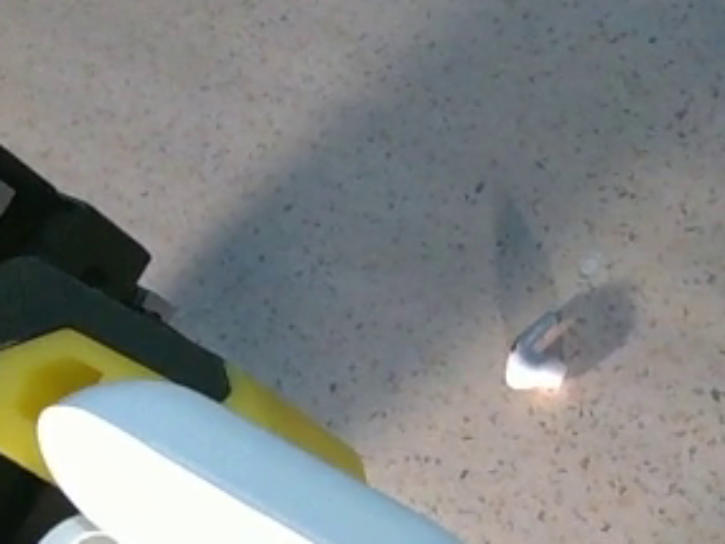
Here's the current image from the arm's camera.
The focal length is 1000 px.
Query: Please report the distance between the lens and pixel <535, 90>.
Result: 439 mm
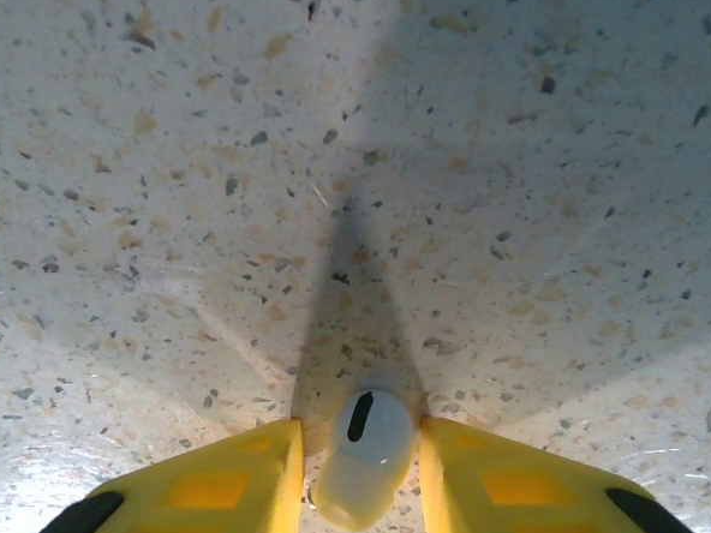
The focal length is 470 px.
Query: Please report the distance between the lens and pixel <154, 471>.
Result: 69 mm
